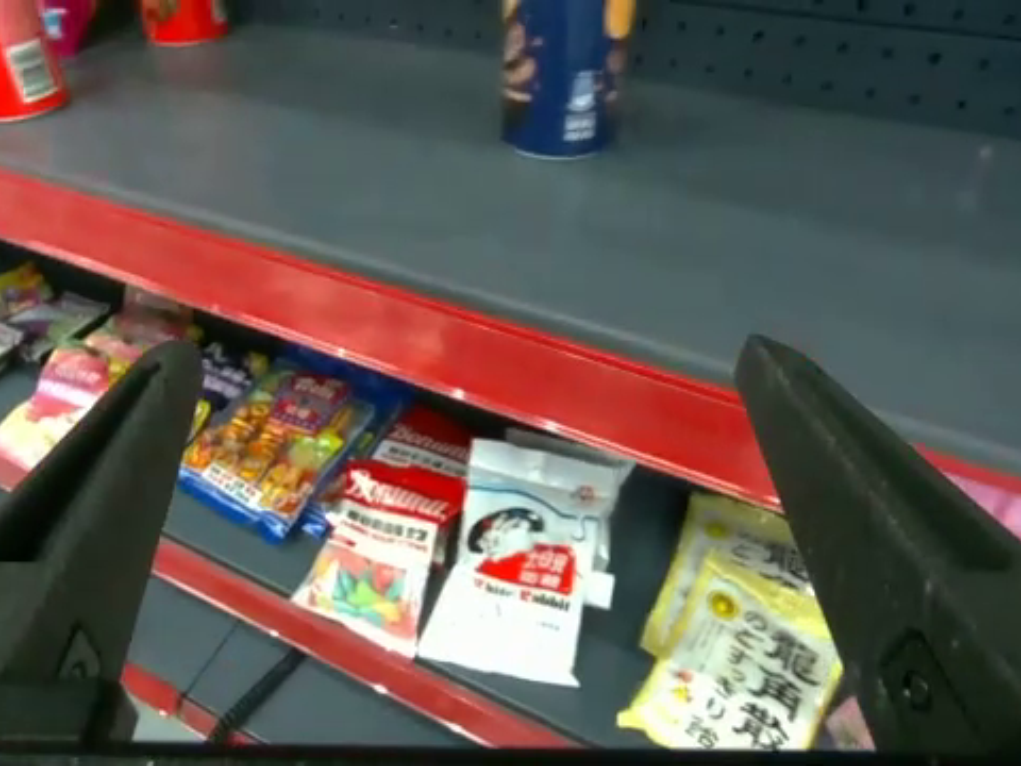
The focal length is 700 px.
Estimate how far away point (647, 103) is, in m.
0.472
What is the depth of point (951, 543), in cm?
8.2
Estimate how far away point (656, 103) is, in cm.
47.2
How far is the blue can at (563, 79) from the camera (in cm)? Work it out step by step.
Physical size ≈ 6.1 cm
Endpoints: (505, 79), (617, 79)
Apparent size = 617 - 505 = 112 px
Depth = focal length * physical size / apparent size = 700 * 6.1 / 112 = 38.1 cm
